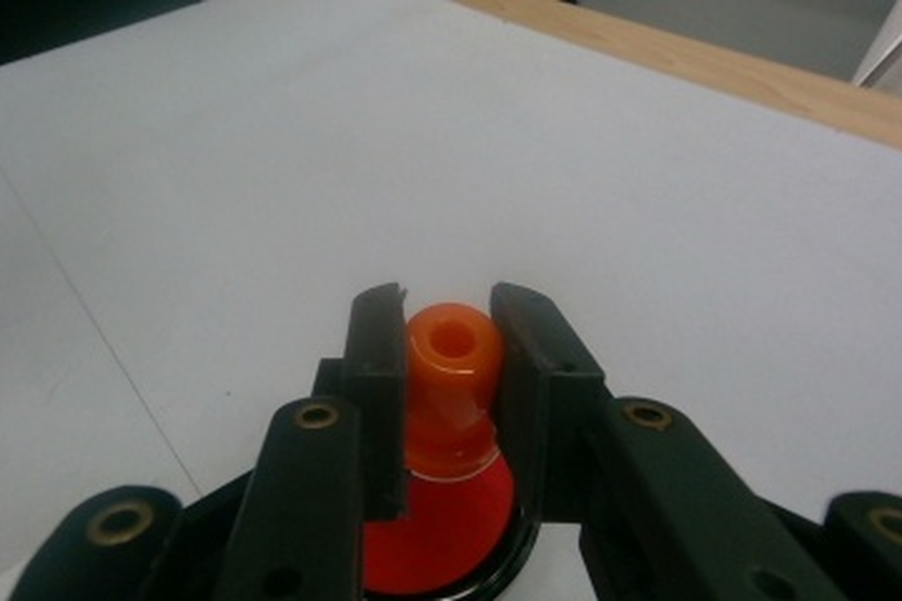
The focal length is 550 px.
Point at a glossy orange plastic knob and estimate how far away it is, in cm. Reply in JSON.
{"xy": [454, 339], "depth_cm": 9.5}
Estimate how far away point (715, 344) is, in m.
0.173
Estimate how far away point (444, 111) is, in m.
0.279
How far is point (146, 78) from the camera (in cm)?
32.2
